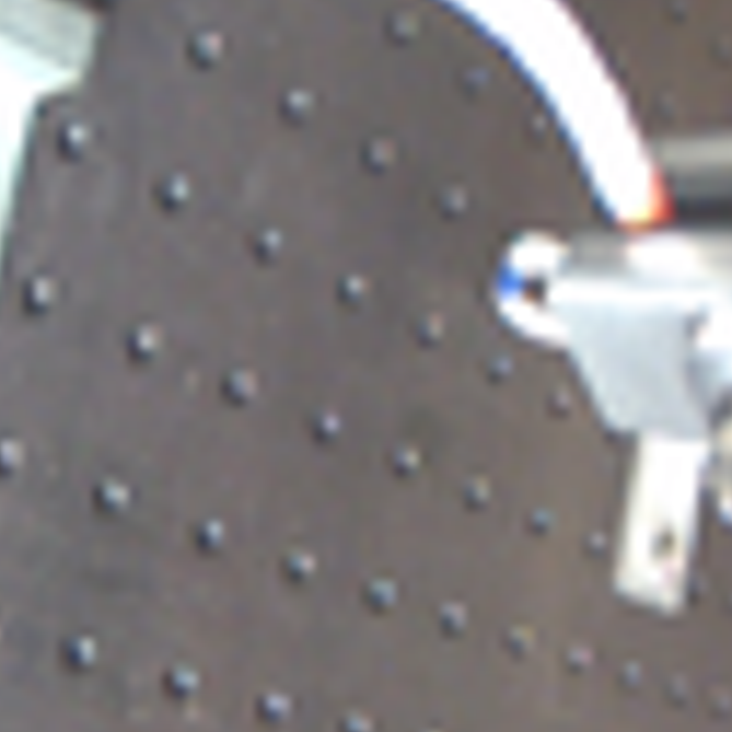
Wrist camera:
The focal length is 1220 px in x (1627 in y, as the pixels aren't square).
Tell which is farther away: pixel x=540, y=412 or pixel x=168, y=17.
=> pixel x=540, y=412
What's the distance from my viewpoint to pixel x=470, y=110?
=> roughly 30.1 cm
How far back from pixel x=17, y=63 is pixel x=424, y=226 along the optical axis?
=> roughly 8.4 cm
